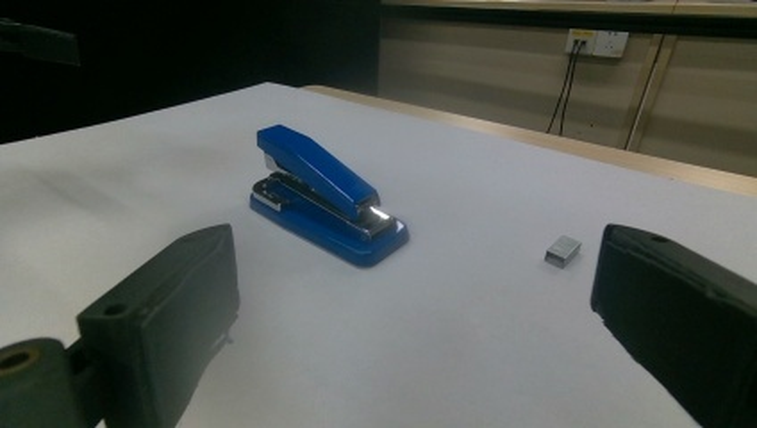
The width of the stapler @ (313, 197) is 57 millimetres.
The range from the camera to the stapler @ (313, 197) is 278 millimetres.
